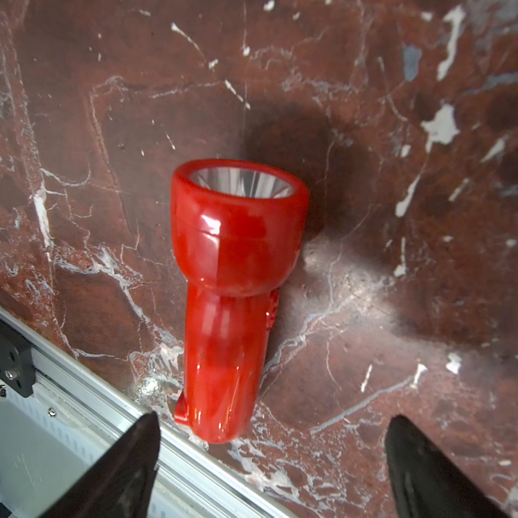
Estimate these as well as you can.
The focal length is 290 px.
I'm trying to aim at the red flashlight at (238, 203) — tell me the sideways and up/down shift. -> Left: 0.4 inches and up: 2.5 inches
